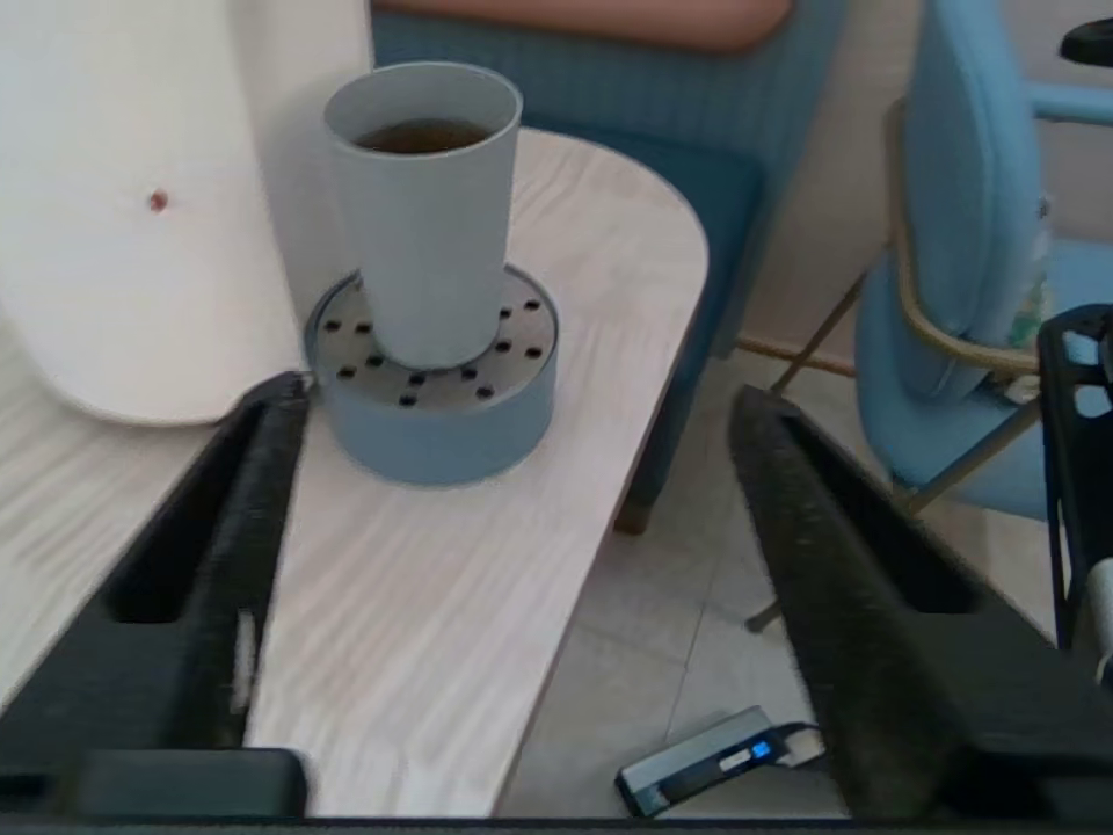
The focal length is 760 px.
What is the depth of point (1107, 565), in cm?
37.9
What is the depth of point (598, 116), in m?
1.25
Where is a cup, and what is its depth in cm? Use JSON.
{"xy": [424, 117], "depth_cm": 32.5}
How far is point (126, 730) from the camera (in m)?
0.07
